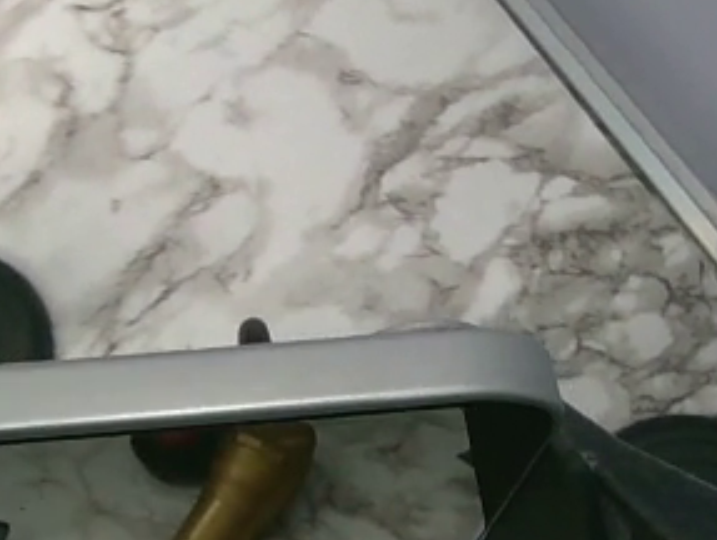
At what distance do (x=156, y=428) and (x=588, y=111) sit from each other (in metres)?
0.440

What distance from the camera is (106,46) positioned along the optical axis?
1.701ft

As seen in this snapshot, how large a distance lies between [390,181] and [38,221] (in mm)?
183

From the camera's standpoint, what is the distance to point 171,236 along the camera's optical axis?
49.2 cm

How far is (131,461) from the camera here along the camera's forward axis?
0.108m

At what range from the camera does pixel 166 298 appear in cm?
48.5

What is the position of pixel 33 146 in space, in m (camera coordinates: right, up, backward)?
(-0.173, 0.066, -0.508)

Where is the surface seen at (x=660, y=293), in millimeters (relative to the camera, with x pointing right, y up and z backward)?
(140, -11, -472)

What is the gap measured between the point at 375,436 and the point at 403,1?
0.436 meters

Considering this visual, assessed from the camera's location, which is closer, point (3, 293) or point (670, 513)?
point (670, 513)

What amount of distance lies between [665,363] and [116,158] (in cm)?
28.8

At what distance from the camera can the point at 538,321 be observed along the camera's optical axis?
0.472 m

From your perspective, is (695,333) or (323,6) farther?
(323,6)

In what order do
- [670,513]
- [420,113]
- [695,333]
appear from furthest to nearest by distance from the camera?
[420,113] → [695,333] → [670,513]

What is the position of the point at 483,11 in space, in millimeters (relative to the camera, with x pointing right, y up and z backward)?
(63, 133, -509)

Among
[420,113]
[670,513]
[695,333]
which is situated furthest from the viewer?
[420,113]

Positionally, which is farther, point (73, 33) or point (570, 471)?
point (73, 33)

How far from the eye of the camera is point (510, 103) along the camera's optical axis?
1.631ft

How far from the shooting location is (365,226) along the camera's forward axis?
487 millimetres

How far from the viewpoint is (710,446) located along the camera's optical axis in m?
0.440

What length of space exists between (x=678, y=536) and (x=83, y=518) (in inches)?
2.84

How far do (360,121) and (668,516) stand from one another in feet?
1.387

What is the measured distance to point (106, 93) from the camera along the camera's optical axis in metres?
0.512
